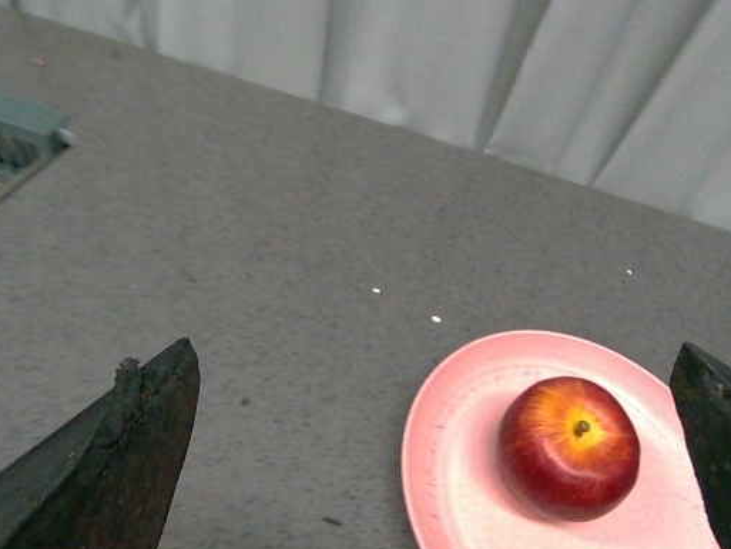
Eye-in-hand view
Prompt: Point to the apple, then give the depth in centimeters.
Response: (x=567, y=447), 31.2 cm

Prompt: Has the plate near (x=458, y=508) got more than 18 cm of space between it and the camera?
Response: Yep

